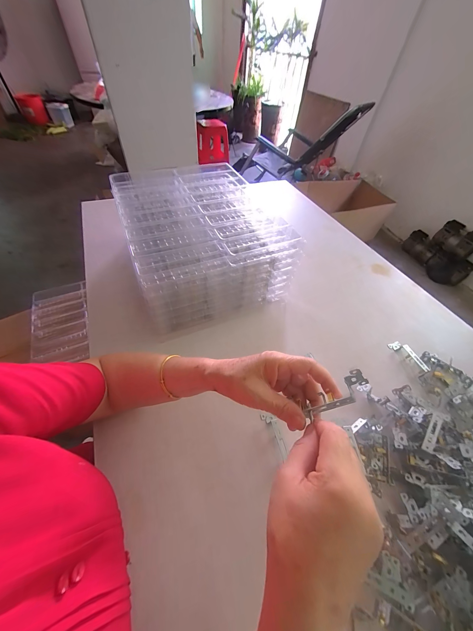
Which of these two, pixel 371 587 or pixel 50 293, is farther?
pixel 50 293

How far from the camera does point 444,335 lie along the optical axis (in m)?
0.57

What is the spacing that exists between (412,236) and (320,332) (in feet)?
7.79

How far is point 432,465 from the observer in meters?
0.35

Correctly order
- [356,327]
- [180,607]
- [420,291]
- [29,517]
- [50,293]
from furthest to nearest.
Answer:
[50,293] → [420,291] → [356,327] → [180,607] → [29,517]

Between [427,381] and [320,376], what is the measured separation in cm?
38.9

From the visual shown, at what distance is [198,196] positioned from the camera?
0.62m

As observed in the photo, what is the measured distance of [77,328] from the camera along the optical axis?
79.4 centimetres

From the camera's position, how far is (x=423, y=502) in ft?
1.10

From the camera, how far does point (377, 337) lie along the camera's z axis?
56.0cm

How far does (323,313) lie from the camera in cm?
59.8

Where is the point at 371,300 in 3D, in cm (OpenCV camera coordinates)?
(38.6, -4.2, 64.1)

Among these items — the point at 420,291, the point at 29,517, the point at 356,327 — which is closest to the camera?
the point at 29,517

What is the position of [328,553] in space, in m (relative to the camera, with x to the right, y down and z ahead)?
(0.063, 0.163, 0.153)

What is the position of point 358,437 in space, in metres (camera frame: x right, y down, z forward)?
(0.215, 0.215, 0.396)

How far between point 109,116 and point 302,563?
232.9 centimetres

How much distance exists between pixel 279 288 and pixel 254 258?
0.12 metres

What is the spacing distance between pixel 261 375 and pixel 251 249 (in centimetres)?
32.0

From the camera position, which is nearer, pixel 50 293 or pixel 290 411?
pixel 290 411

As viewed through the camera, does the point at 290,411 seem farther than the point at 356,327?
No

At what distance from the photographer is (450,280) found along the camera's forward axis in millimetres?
1910

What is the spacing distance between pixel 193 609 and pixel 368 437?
0.34m

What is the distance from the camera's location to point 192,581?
0.951ft
